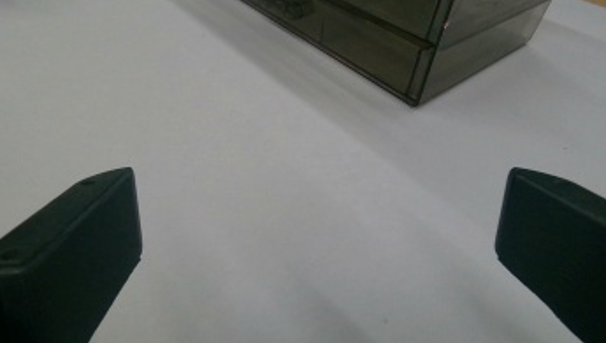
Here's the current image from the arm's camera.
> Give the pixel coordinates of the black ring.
I can't answer that: there isn't a black ring in the photo.
